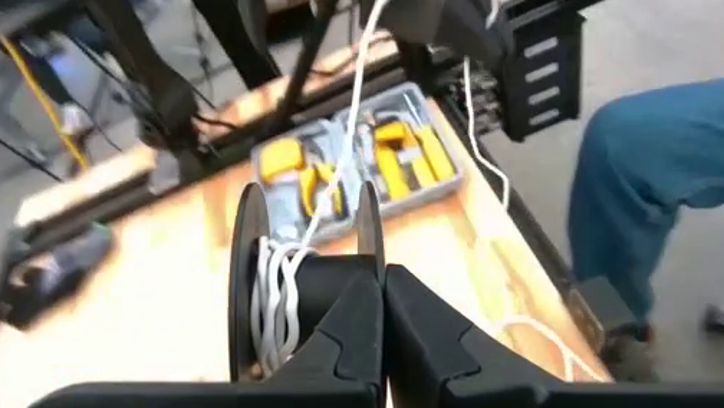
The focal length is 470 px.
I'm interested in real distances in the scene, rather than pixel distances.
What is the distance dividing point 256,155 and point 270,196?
8.1 cm

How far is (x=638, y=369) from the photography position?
350 millimetres

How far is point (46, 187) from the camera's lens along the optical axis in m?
2.34

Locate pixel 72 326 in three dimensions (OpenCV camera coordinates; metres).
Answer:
(-0.393, 0.167, 0.601)

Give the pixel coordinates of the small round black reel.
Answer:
(253, 289)

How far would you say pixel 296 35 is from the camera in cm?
24.8

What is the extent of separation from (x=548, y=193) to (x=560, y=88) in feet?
2.35

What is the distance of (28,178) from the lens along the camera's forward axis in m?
2.47

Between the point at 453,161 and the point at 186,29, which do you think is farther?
the point at 186,29

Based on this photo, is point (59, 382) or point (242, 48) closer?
point (59, 382)

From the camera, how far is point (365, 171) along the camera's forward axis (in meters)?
0.58

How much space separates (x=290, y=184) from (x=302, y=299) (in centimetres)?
49.6

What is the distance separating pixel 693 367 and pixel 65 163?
2759 millimetres

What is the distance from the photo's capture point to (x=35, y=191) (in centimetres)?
235.6

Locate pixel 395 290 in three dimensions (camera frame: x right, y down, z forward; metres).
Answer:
(0.006, 0.017, 0.091)

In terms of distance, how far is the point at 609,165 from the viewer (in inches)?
24.83

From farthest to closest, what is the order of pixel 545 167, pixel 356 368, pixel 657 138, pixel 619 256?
1. pixel 545 167
2. pixel 619 256
3. pixel 657 138
4. pixel 356 368

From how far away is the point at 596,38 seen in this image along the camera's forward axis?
5.768 ft
